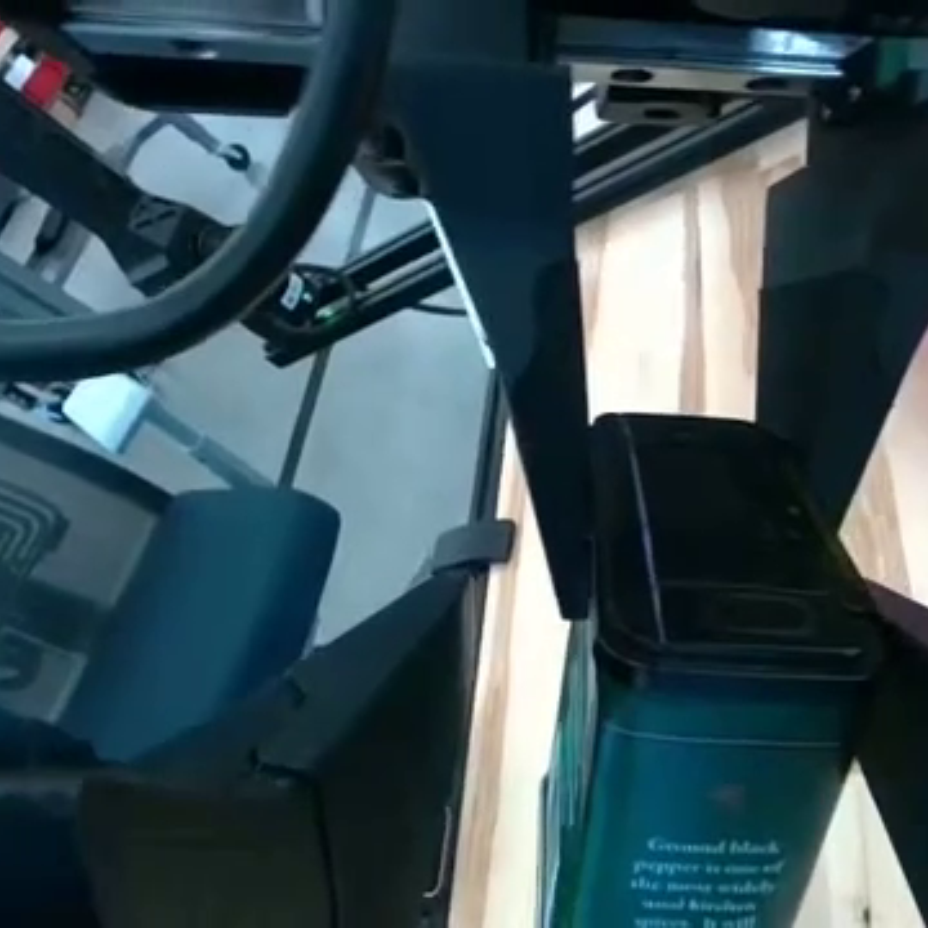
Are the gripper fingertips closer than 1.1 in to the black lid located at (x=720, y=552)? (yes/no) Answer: Yes.
